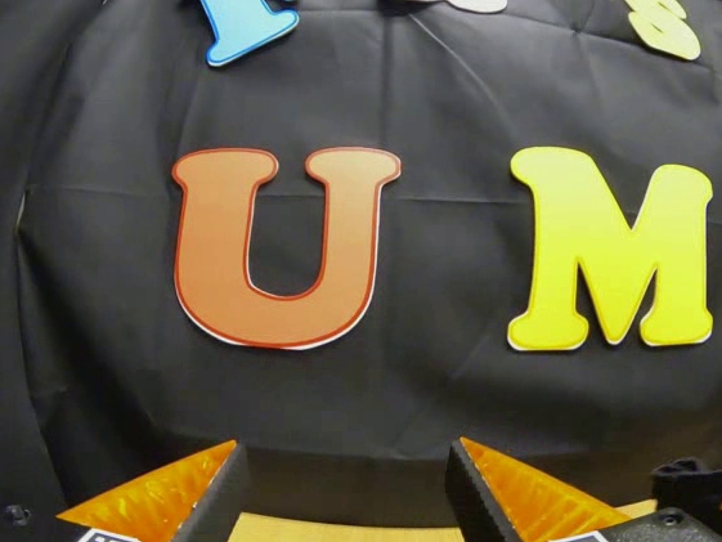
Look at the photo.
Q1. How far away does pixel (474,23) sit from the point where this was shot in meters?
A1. 0.566 meters.

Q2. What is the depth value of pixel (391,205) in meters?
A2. 0.523 meters.

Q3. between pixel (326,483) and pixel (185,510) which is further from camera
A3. Pixel (326,483).

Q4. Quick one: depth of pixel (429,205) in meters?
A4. 0.522 meters.

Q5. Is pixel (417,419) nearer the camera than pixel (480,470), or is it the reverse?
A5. Pixel (480,470).

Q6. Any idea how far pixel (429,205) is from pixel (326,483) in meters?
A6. 0.444 meters.

